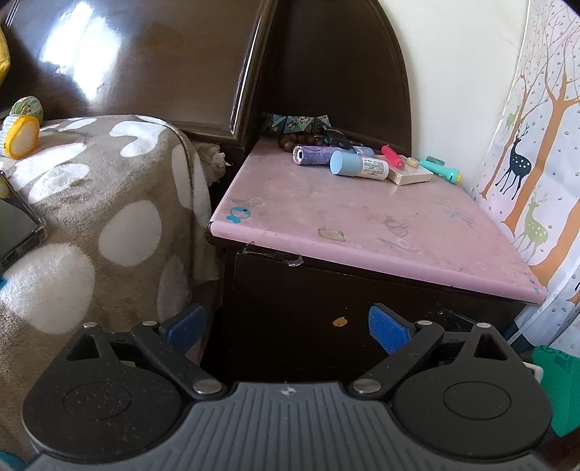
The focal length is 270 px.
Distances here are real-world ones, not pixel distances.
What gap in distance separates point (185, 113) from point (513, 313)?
58.3 cm

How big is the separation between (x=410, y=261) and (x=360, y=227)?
63 mm

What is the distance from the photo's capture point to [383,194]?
364 millimetres

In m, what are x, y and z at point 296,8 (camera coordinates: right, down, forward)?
(0.017, -0.440, 0.370)

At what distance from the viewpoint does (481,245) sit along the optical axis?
321 millimetres

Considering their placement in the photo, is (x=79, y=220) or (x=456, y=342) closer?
(x=456, y=342)

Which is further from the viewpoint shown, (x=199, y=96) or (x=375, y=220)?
(x=199, y=96)

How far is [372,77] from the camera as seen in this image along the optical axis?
0.45 metres

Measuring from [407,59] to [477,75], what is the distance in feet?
0.59

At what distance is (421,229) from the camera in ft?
1.00

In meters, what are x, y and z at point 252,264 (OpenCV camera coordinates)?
(-0.033, 0.021, 0.256)

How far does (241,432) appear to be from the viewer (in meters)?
0.04

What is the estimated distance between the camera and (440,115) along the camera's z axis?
19.71 inches

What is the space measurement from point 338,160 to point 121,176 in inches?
10.93

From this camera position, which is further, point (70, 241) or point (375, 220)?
point (375, 220)

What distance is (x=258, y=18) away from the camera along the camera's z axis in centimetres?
28.9

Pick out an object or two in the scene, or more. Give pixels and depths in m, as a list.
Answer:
- pink marker [392,157]: 0.449 m
- blue-capped bottle [357,165]: 0.368 m
- spotted blanket [91,203]: 0.180 m
- purple tube [312,155]: 0.370 m
- headboard [109,62]: 0.306 m
- teal flashlight [440,170]: 0.542 m

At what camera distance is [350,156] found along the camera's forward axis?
0.36 meters
